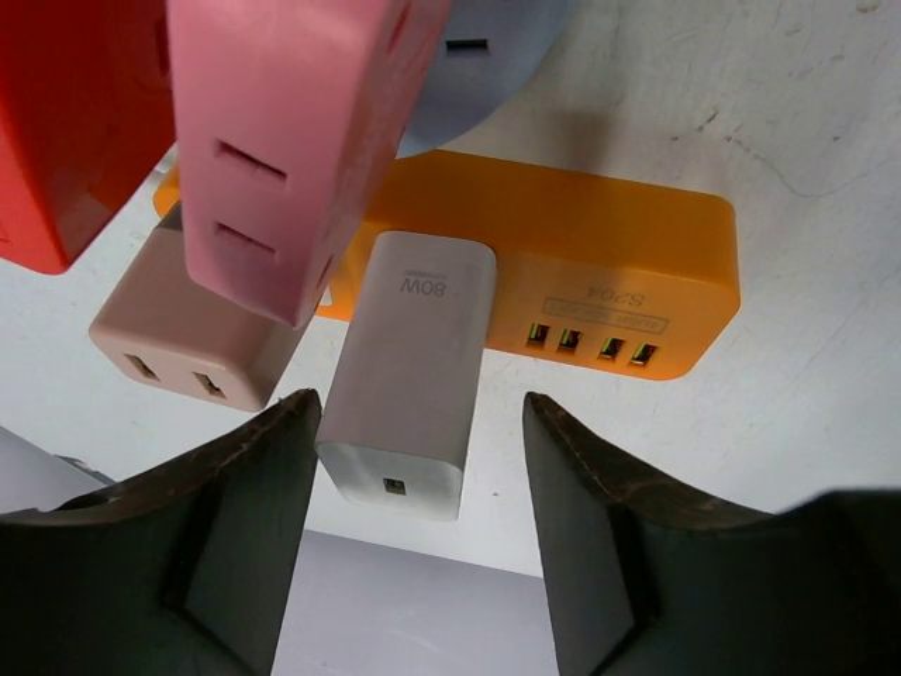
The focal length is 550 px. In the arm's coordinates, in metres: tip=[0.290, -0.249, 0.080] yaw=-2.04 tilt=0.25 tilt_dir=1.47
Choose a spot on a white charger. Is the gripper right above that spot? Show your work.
White charger: pixel (392, 440)
Where the gripper would land: (420, 405)
Gap right in the image: about 0.002 m
Gap up in the image: about 0.028 m, after correcting for the viewing angle (in raw pixels, the point is below the landing spot)
Image right, in the arm's axes = (cos(yaw), sin(yaw)) = (cos(-2.04), sin(-2.04)) = (-0.452, -0.892)
Image up, in the arm's axes = (-sin(yaw), cos(yaw)) = (0.892, -0.452)
Move = gap right * image right + gap up * image up = 0.002 * (-0.452, -0.892) + 0.028 * (0.892, -0.452) = (0.024, -0.014) m
Goal = tip + move = (0.290, -0.249) + (0.024, -0.014) = (0.314, -0.263) m
Distance to move = sqrt(0.024^2 + (-0.014)^2) = 0.028 m
Lined up (within 0.02 m)? 0.028 >= 0.02, so no
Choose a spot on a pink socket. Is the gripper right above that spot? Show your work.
Pink socket: pixel (296, 90)
Where the gripper would land: (420, 405)
Gap right in the image: about 0.001 m
Gap up in the image: about 0.107 m
Image right, in the arm's axes = (cos(yaw), sin(yaw)) = (cos(-2.04), sin(-2.04)) = (-0.452, -0.892)
Image up, in the arm's axes = (-sin(yaw), cos(yaw)) = (0.892, -0.452)
Move = gap right * image right + gap up * image up = 0.001 * (-0.452, -0.892) + 0.107 * (0.892, -0.452) = (0.095, -0.049) m
Goal = tip + move = (0.290, -0.249) + (0.095, -0.049) = (0.385, -0.298) m
Distance to move = sqrt(0.095^2 + (-0.049)^2) = 0.107 m
Lined up (within 0.02 m)? 0.107 >= 0.02, so no
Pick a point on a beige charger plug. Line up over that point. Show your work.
Beige charger plug: pixel (179, 338)
Where the gripper would land: (420, 405)
Gap right in the image: about -0.049 m
Gap up in the image: about 0.035 m
Image right, in the arm's axes = (cos(yaw), sin(yaw)) = (cos(-2.04), sin(-2.04)) = (-0.452, -0.892)
Image up, in the arm's axes = (-sin(yaw), cos(yaw)) = (0.892, -0.452)
Move = gap right * image right + gap up * image up = -0.049 * (-0.452, -0.892) + 0.035 * (0.892, -0.452) = (0.053, 0.028) m
Goal = tip + move = (0.290, -0.249) + (0.053, 0.028) = (0.343, -0.221) m
Distance to move = sqrt(0.053^2 + 0.028^2) = 0.060 m
Lined up already (within 0.02 m)? 0.060 >= 0.02, so no
